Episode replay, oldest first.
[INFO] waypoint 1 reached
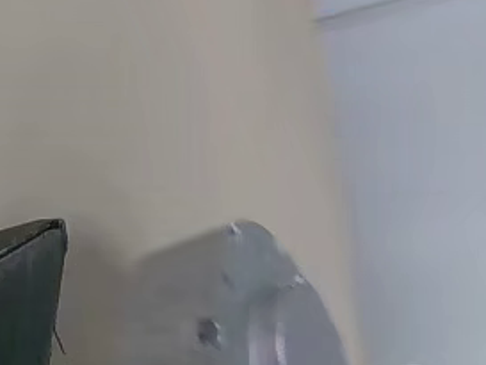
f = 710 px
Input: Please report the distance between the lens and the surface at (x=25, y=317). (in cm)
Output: Around 9 centimeters.
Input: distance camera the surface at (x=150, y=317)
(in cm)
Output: Estimated at 15 centimeters.
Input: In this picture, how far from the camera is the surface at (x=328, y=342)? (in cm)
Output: Estimated at 19 centimeters.
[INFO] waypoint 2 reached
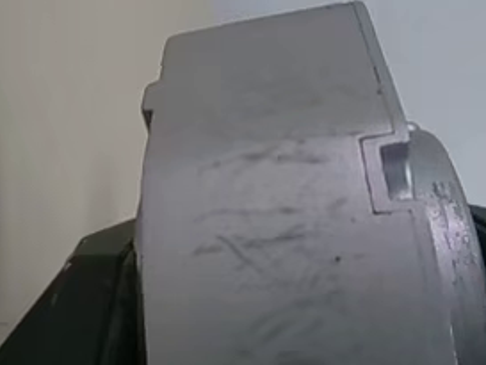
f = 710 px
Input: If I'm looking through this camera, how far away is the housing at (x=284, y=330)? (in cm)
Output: It's roughly 7 centimeters from the lens.
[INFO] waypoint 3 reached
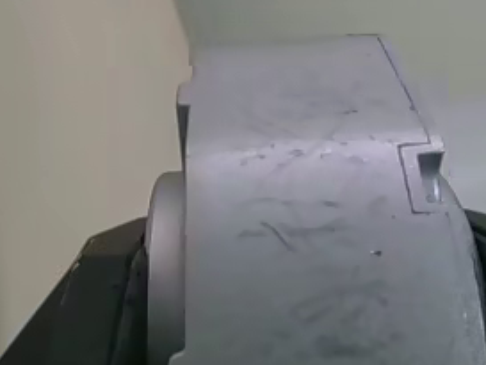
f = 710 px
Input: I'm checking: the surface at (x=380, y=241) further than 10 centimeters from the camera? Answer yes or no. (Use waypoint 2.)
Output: No.
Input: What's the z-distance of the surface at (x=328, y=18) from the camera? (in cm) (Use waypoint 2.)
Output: I'd estimate 10 centimeters.
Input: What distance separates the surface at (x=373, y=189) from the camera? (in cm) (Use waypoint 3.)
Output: It's 8 centimeters away.
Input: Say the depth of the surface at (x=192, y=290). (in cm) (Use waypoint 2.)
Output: It's about 7 centimeters away.
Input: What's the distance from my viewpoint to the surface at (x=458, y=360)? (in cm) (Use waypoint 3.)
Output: 7 centimeters from the camera.
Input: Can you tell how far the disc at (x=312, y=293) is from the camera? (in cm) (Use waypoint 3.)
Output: The disc at (x=312, y=293) sits about 7 centimeters away.
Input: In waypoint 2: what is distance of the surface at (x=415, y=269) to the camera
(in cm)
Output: Approximately 7 centimeters.
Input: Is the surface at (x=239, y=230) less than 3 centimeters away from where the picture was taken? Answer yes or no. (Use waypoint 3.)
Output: No.
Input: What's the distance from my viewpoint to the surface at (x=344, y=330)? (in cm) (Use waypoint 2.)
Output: 7 centimeters.
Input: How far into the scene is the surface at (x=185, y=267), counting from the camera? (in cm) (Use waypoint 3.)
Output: Close to 7 centimeters.
